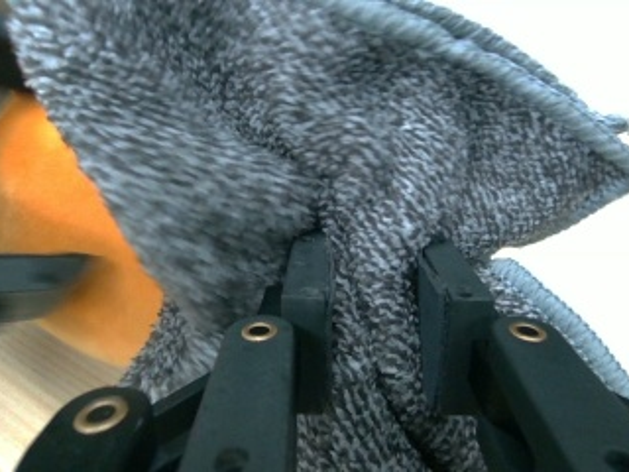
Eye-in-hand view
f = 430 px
### Between the cloth located at (309, 118) and the ball located at (20, 185), what's the distance, in m?
Roughly 0.068 metres.

### If I'm looking through this camera, how far away is the ball located at (20, 185), in m?
About 0.098 metres from the camera.

### How much farther into the scene does the surface at (588, 284) lie than the surface at (457, 67), in m?
Approximately 0.097 metres.

### What's the distance between the surface at (470, 213) and the surface at (225, 242), in m?
Close to 0.051 metres.

### What's the distance from my viewpoint to the cloth located at (309, 118), in m?
Somewhere near 0.084 metres.

### Work out how far the surface at (225, 242) is from the camera's viewpoint. [m]
Roughly 0.080 metres.

### Measure how far the surface at (236, 162) and the surface at (289, 138) are from each other. [m]
That's roughly 0.012 metres.

### Compute the norm of the vector from the surface at (457, 67) to the surface at (382, 71). [m]
Looks like 0.015 metres.

